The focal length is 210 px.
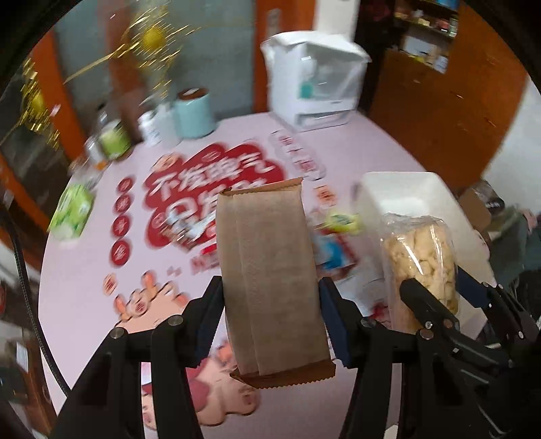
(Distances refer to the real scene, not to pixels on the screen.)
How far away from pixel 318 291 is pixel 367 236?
30.4 centimetres

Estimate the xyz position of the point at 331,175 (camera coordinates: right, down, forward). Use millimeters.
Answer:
(150, -129, 471)

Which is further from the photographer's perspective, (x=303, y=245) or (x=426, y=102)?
(x=426, y=102)

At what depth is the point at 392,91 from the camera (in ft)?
4.819

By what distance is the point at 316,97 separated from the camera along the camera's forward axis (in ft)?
1.595

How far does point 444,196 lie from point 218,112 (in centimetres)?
73.0

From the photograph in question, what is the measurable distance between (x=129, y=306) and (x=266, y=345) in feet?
1.002

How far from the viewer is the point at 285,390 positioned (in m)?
0.230

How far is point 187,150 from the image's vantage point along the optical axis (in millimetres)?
512

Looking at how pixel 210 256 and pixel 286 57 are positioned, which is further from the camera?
pixel 286 57

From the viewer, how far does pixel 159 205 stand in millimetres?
403

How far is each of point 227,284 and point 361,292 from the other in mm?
219

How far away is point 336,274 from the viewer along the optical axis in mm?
312

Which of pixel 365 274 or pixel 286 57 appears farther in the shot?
pixel 286 57

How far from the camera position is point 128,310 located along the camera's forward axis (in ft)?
0.912

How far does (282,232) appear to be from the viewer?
0.122 metres

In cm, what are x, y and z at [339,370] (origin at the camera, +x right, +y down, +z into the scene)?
(10.5, 21.1, 24.6)
